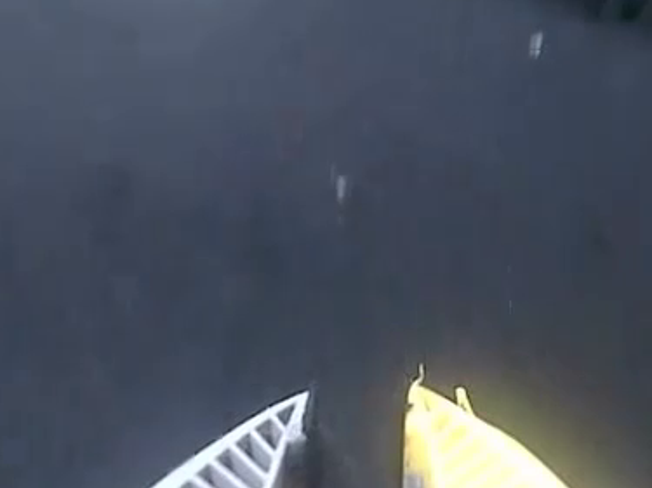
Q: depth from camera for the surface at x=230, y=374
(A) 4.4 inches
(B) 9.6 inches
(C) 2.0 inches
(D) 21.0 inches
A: (B) 9.6 inches
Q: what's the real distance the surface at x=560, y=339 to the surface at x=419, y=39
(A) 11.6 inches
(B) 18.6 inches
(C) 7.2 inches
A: (C) 7.2 inches
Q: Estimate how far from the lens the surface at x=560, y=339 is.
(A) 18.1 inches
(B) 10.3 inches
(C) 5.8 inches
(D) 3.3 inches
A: (B) 10.3 inches
